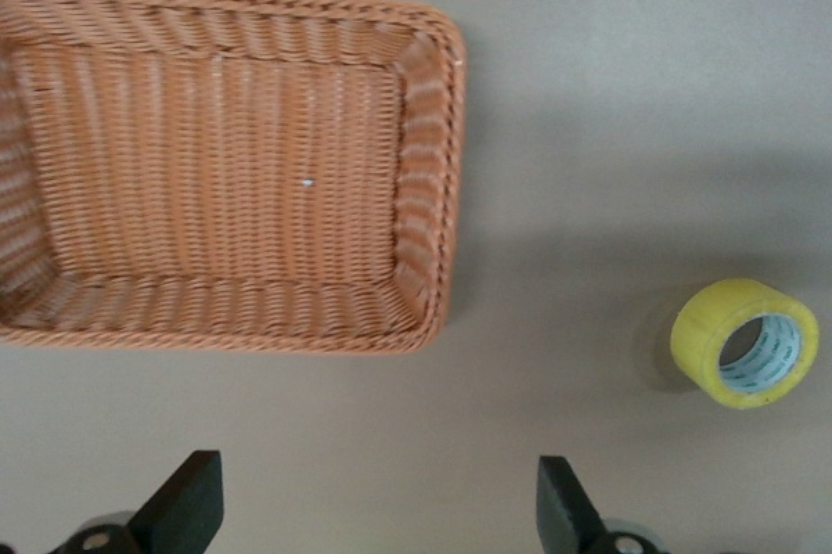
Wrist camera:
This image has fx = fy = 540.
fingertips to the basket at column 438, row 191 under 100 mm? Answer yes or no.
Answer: no
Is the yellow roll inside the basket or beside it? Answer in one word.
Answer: Beside
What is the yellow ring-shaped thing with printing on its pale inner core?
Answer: It is a roll of yellow tape.
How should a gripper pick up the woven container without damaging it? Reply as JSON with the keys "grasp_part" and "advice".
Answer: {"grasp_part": "rim", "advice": "Pinch the braided rim firmly but gently, and lift slowly so the weave isn't bent or crushed."}
